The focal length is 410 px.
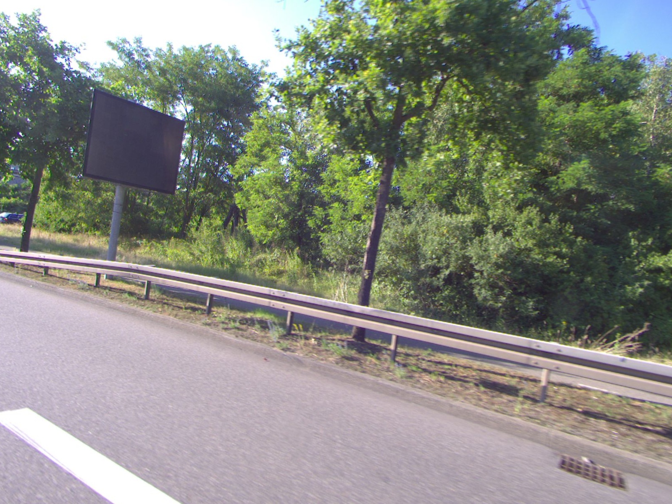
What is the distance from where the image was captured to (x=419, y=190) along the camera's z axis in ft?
44.7

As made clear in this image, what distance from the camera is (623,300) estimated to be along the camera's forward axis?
393 inches

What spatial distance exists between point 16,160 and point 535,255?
48.8ft

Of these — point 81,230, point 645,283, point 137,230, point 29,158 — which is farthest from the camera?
point 81,230

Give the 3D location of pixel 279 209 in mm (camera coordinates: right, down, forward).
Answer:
(-2609, -1844, 18923)

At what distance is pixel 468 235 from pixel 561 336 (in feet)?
10.6

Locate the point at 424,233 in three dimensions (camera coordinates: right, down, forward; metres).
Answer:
(2.75, -0.55, 12.93)

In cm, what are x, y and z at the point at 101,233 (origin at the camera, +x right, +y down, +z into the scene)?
(-1680, -129, 2944)

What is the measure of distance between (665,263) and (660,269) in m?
1.15

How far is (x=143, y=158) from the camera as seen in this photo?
442 inches

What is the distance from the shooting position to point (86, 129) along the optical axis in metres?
11.9

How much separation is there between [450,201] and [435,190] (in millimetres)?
839

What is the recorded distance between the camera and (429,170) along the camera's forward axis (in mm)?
5830

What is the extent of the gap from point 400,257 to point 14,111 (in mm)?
12334

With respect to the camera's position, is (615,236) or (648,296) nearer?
(648,296)

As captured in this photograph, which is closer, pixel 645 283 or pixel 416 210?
pixel 645 283

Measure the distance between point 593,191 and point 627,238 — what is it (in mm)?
1564

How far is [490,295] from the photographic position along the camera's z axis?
389 inches

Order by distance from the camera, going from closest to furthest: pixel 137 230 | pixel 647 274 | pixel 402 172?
1. pixel 402 172
2. pixel 647 274
3. pixel 137 230

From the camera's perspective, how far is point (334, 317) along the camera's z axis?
6.28 metres

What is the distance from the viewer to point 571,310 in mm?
10279

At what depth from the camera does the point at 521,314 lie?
1056cm

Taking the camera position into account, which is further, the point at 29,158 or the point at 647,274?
the point at 29,158
